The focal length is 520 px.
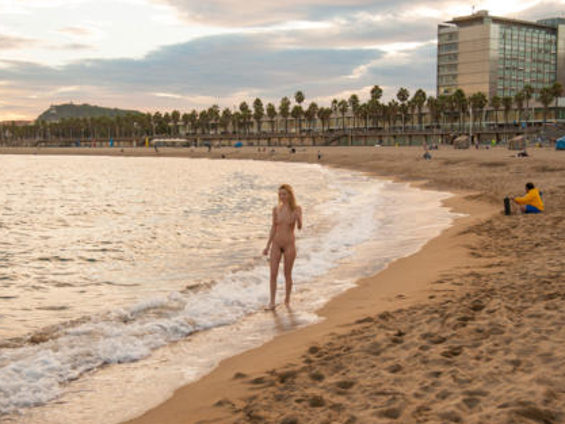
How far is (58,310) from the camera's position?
9981 mm

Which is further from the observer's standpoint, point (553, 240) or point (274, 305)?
point (553, 240)

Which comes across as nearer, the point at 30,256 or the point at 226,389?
the point at 226,389

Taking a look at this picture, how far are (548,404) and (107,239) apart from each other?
1662 centimetres

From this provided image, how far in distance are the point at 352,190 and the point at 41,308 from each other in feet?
79.6

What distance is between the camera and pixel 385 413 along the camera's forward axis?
4349mm

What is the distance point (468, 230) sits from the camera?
1426 cm

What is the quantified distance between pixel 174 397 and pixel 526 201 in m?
13.3

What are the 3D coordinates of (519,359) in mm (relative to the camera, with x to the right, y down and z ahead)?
(2355, 1468, 5082)

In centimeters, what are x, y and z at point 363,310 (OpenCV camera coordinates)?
(128, 155, 808)

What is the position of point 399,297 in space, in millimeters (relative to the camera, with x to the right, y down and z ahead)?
(1936, 1420, 8547)

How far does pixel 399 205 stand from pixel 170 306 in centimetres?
1583

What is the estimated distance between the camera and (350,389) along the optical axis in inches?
196

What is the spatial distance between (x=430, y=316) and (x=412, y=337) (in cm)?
92

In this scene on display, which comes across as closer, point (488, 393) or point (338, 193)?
point (488, 393)

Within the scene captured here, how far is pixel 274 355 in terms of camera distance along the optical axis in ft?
21.5

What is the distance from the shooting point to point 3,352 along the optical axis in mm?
7528

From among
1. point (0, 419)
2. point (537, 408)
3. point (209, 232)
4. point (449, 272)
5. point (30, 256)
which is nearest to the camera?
point (537, 408)

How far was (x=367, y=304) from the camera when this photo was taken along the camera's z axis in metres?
8.50

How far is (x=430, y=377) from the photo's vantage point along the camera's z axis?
498cm

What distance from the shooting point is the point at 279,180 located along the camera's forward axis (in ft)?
152

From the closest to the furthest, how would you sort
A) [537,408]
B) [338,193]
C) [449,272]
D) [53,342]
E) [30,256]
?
[537,408] → [53,342] → [449,272] → [30,256] → [338,193]

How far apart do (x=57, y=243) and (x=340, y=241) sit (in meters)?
9.98
